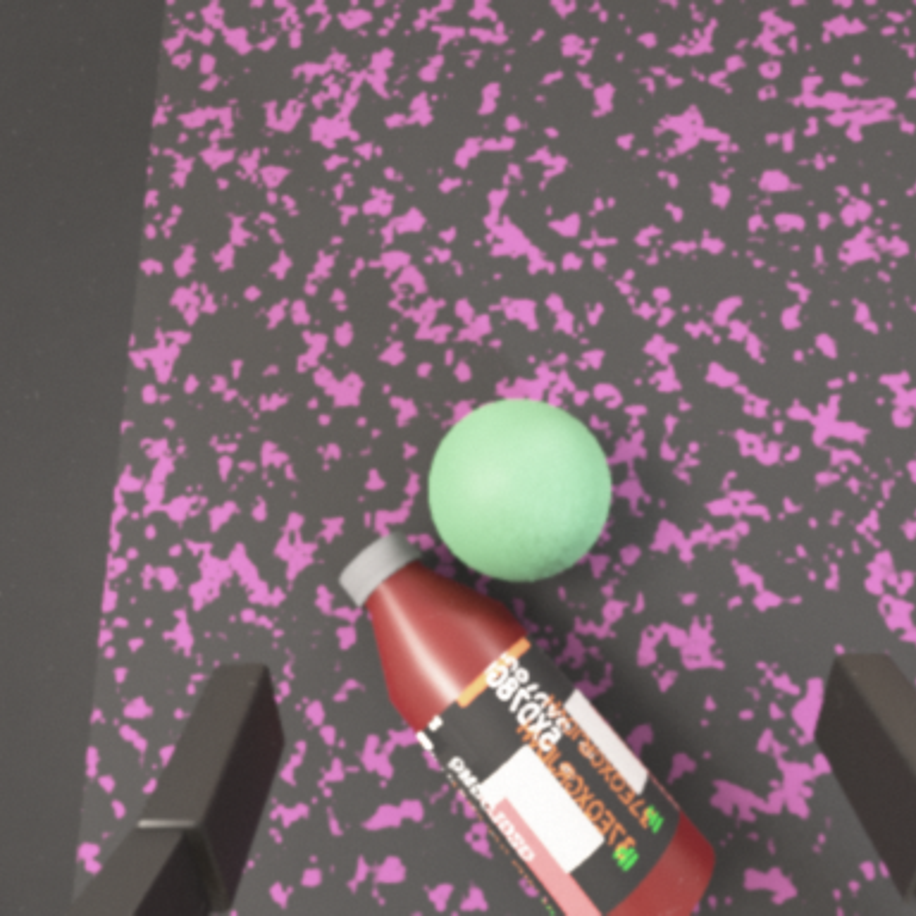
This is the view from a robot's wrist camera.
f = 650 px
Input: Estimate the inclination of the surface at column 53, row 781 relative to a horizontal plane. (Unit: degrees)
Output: 0
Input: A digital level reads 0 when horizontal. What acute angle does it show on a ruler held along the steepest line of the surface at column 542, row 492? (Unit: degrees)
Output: 22
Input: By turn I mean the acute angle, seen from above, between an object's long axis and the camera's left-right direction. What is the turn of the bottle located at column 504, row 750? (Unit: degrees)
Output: 49
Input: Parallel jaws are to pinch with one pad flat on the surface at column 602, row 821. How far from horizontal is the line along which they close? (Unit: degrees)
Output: 71
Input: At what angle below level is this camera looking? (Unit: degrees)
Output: 74
